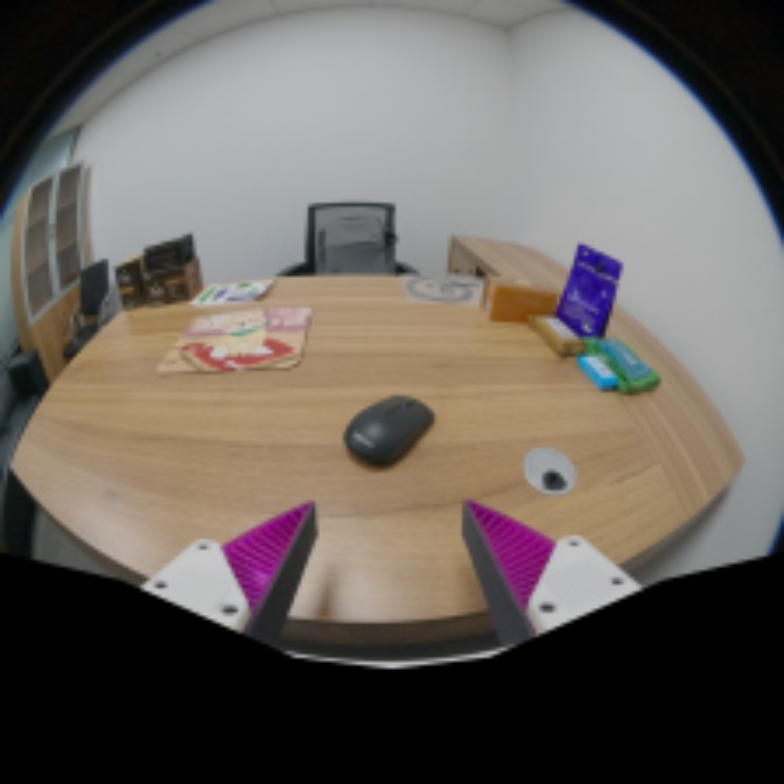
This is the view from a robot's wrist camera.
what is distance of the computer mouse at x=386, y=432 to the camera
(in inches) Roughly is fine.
The computer mouse at x=386, y=432 lies at roughly 12in from the camera.
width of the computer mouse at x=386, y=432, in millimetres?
To fit around the computer mouse at x=386, y=432, the fingers should spread 59mm.
